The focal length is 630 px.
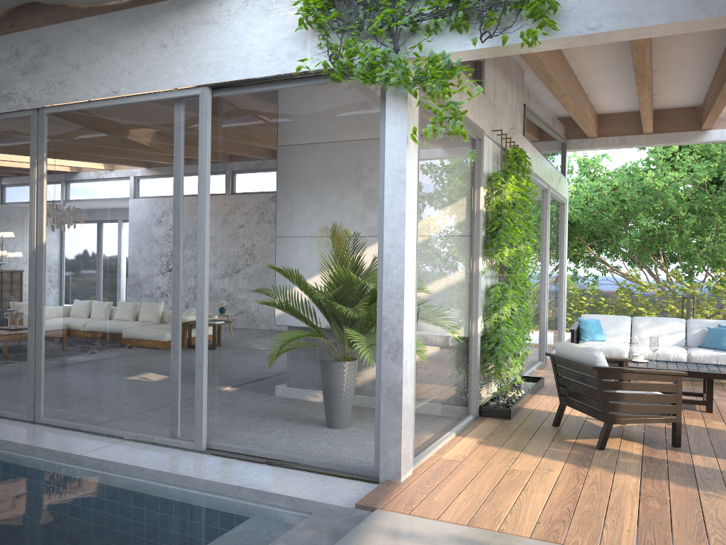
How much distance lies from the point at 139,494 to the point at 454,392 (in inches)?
101

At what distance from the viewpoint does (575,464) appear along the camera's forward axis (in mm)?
4465

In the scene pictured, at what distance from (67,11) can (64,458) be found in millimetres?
3648

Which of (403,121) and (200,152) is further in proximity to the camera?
(200,152)

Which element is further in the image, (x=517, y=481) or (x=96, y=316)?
(x=96, y=316)

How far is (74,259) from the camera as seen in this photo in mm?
5272

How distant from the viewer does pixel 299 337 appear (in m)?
4.45

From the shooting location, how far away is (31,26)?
5506mm

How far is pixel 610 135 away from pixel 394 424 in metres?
8.68

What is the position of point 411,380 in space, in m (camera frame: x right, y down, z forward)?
(0.32, 0.71, 4.17)

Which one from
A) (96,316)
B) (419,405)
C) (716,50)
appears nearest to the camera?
(419,405)

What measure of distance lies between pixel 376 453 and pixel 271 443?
838 millimetres

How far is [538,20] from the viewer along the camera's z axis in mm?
3657

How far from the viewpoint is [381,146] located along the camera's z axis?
418 cm

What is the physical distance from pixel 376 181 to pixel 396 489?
198cm

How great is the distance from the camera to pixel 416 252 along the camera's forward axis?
425 cm

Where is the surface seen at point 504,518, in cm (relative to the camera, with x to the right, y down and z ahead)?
(78, 136, 348)

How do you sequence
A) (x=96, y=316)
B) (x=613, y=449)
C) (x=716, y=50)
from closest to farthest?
(x=613, y=449), (x=96, y=316), (x=716, y=50)

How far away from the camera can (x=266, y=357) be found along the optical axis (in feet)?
15.0

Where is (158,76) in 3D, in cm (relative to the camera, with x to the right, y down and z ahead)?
(-158, -151, 487)

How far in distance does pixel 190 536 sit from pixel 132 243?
249cm

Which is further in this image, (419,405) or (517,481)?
(419,405)

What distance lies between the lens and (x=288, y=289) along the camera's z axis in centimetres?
449
